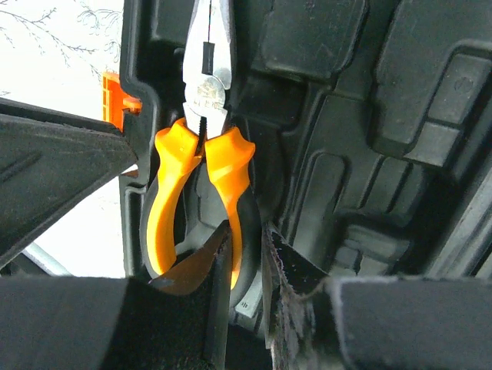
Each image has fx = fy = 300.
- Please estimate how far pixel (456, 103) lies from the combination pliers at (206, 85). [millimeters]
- 86 mm
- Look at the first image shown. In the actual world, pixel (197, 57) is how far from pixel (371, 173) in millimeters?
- 81 mm
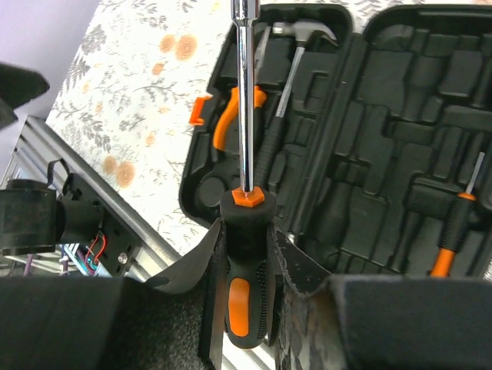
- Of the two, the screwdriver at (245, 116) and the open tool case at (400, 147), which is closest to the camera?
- the screwdriver
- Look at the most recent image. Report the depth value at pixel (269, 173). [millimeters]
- 316 mm
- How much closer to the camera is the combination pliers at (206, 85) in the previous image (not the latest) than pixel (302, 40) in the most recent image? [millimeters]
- 200 mm
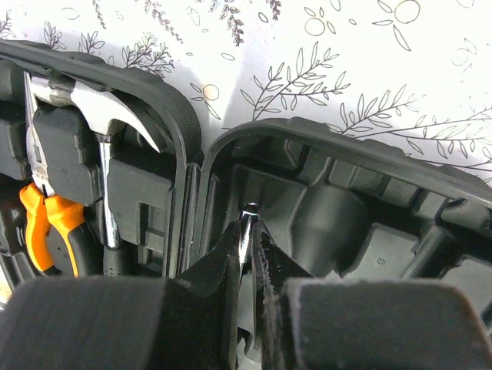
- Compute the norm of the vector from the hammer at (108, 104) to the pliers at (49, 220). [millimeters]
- 96 mm
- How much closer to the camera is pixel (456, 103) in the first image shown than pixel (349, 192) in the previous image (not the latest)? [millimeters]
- 183 mm
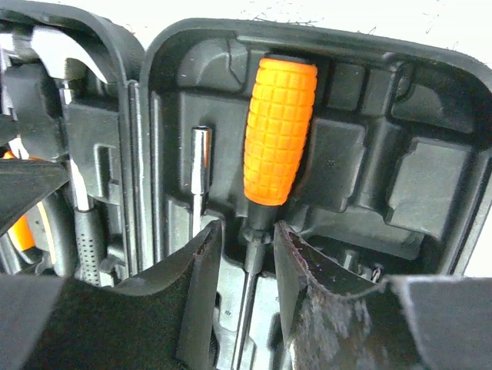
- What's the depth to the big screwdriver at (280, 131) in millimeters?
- 120 mm
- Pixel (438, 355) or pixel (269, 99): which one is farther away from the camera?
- pixel (269, 99)
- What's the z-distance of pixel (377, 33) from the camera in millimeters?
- 122 mm
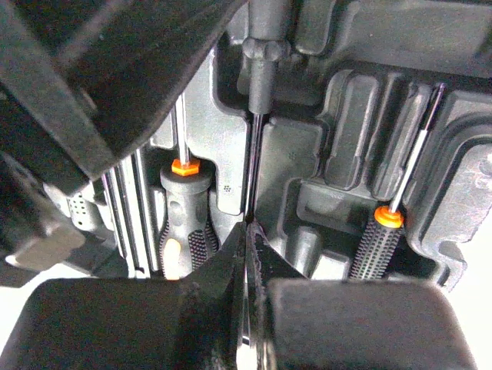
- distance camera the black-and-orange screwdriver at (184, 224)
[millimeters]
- 151 mm
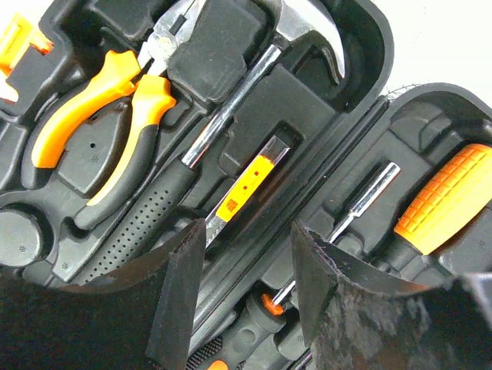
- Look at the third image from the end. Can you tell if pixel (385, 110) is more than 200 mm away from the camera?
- no
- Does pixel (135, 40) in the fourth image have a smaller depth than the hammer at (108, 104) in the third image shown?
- no
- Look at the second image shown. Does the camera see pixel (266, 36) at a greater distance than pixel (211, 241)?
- yes
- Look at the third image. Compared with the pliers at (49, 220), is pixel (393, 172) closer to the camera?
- yes
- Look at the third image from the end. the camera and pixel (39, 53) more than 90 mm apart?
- yes
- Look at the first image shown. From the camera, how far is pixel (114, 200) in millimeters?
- 204 mm
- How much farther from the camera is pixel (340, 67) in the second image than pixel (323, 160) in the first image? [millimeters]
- 152 mm
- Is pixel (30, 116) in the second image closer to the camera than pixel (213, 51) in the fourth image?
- no
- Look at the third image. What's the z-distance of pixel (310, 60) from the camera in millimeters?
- 122 mm
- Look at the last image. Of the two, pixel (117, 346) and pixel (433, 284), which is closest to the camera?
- pixel (117, 346)
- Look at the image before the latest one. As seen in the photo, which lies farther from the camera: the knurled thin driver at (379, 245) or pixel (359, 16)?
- the knurled thin driver at (379, 245)
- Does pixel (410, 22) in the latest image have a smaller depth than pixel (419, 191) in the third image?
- no
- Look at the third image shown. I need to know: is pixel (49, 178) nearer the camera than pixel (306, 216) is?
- no
